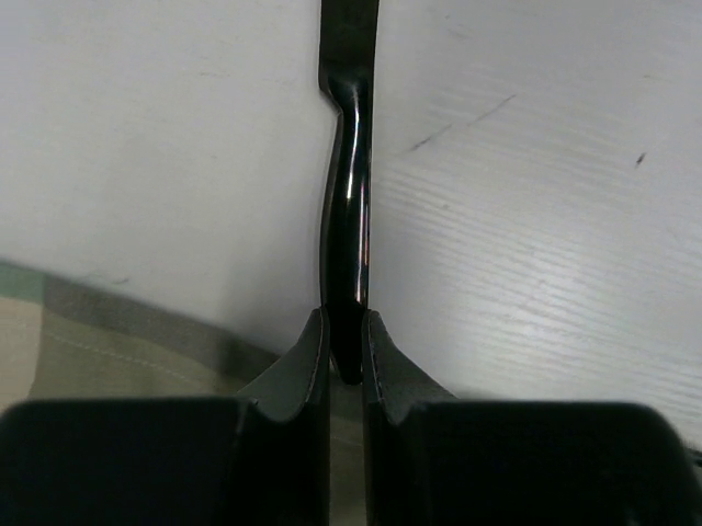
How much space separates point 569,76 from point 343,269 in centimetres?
10.1

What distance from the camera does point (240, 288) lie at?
15.5 centimetres

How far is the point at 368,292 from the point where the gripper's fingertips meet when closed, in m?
0.012

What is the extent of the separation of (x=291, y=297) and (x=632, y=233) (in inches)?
4.79

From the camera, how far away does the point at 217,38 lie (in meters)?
0.149

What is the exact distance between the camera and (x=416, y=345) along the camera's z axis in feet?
0.507

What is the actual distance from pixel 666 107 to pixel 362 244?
113mm

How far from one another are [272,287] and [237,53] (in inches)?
3.27

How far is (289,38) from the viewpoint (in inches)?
5.83

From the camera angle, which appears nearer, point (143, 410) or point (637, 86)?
point (143, 410)

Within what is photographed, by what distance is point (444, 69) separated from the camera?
14.6 cm

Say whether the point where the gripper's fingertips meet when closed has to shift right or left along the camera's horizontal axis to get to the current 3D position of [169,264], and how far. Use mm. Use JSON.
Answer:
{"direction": "left", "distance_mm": 65}

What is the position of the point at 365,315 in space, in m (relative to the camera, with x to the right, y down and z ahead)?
(0.004, 0.014, 0.135)

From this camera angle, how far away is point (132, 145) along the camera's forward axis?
0.153 metres

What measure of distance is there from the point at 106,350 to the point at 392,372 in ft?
0.384

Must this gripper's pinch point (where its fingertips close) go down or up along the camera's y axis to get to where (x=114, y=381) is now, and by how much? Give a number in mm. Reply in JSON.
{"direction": "down", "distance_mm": 24}

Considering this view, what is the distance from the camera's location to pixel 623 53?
0.471 feet

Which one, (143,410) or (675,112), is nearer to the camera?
(143,410)

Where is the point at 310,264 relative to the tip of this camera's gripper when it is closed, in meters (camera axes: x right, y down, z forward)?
(-0.013, -0.019, 0.004)

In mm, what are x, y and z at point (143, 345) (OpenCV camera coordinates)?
(-76, 27, 154)

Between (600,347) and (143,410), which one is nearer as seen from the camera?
(143,410)

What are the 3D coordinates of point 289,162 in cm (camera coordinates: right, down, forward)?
(-2.3, -3.8, 15.1)

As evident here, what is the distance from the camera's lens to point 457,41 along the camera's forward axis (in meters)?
0.146

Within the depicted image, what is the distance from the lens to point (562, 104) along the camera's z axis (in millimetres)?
146

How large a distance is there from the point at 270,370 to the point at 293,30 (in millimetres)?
119
